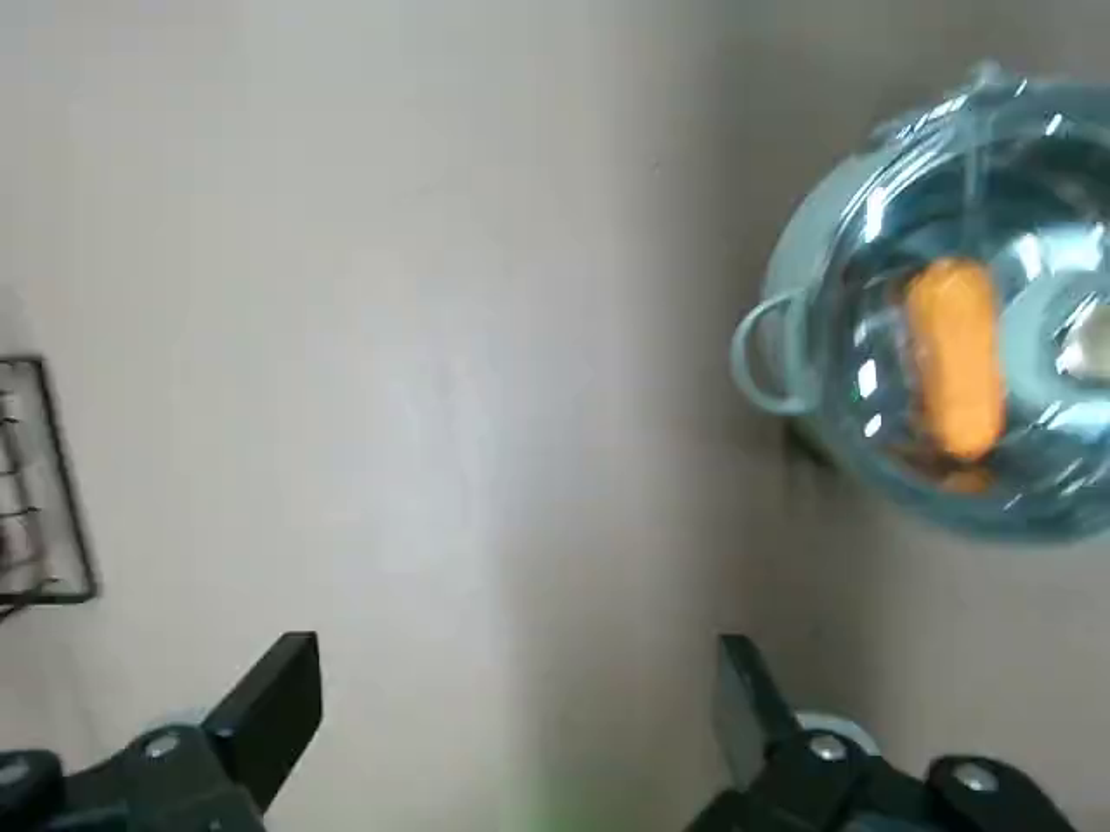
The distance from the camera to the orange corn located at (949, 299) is 15 inches.
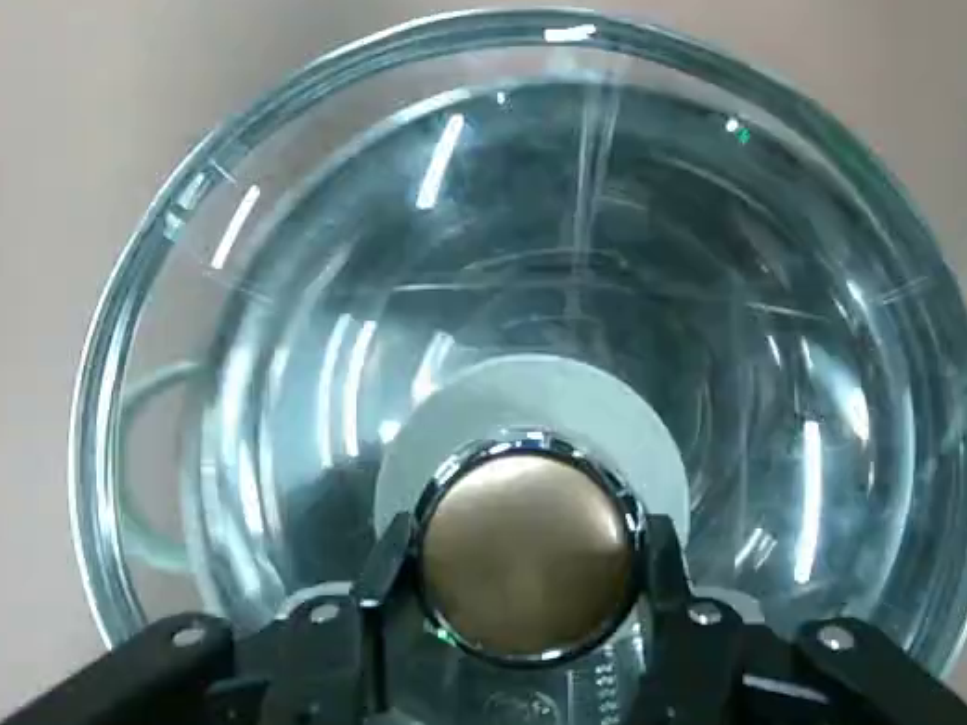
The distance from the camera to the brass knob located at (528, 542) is 5 inches.
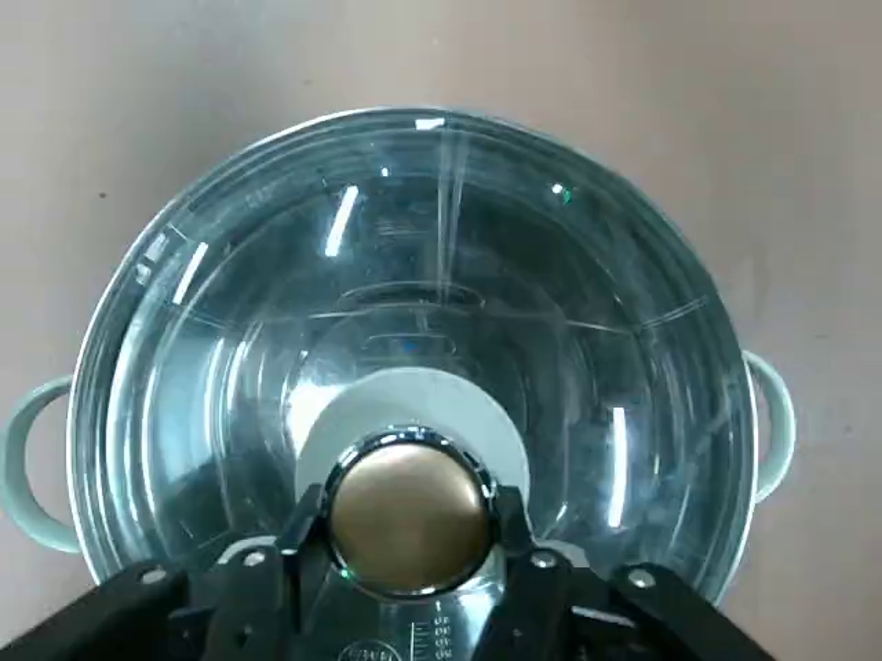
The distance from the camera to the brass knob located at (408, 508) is 5 inches.
